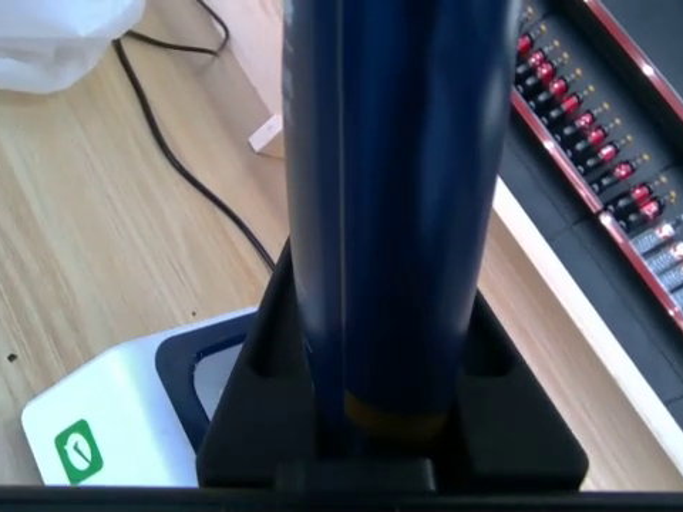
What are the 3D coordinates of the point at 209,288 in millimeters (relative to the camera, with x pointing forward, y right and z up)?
(284, -81, -20)

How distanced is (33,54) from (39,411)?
7.46 inches

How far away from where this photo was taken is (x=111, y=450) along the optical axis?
0.470ft

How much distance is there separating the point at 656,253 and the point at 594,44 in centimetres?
82.6

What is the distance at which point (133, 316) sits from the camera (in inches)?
8.88

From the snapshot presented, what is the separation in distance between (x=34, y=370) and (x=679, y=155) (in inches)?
81.05

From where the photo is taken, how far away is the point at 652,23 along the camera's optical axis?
5.802ft

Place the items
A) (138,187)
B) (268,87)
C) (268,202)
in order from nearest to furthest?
(138,187), (268,202), (268,87)

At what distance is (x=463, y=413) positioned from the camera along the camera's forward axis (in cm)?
7.2

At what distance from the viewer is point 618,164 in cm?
175.8

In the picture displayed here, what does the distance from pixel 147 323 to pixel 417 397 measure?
196 mm

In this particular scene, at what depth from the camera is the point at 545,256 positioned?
0.397 meters

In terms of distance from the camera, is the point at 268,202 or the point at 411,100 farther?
the point at 268,202

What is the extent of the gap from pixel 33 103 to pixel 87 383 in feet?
0.632

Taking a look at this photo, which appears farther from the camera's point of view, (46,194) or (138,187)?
(138,187)

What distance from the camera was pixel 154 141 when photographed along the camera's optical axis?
335mm

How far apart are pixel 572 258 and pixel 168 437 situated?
6.717ft

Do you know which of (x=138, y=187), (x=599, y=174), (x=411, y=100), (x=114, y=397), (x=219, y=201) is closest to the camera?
(x=411, y=100)

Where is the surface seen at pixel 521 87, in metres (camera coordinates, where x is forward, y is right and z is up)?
(1.889, 0.722, 0.678)

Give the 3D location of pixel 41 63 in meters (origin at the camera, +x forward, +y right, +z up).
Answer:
(0.247, -0.162, 0.104)

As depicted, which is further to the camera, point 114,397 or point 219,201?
point 219,201

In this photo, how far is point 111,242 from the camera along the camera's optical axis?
243 mm

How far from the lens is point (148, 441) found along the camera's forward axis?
0.463ft
